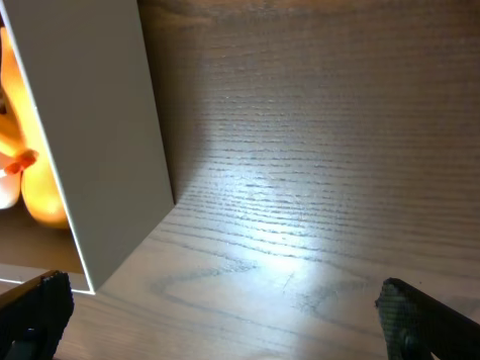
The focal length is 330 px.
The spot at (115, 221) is 8 cm above the table.
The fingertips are 14 cm off the table.
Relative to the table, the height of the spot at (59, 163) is 10 cm.
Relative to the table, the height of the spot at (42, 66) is 9 cm.
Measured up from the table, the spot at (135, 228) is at 6 cm.
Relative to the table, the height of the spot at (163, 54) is 0 cm.
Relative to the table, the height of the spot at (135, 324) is 0 cm.
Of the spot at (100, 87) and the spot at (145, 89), the spot at (145, 89) is lower.
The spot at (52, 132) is 10 cm above the table.
